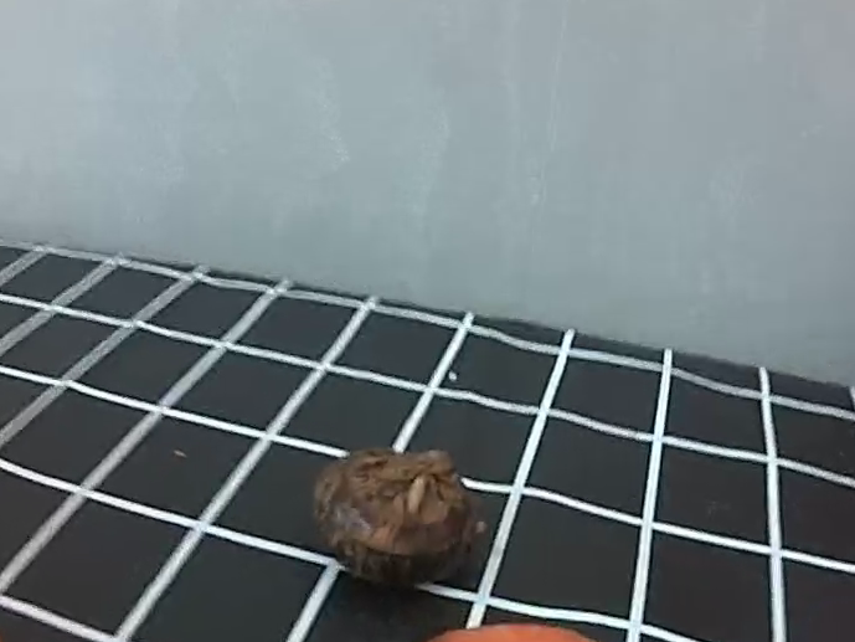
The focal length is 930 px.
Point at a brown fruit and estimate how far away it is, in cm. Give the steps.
Location: (401, 515)
Edges: (314, 519), (480, 519)
Size in pixels = 480 − 314 = 166 px
Physical size ≈ 4.3 cm
Distance from the camera = focal length × physical size ÷ size in pixels = 930 × 4.3 ÷ 166 = 24.1 cm
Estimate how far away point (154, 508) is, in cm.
24.2
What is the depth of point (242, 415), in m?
0.29
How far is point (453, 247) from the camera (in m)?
0.39
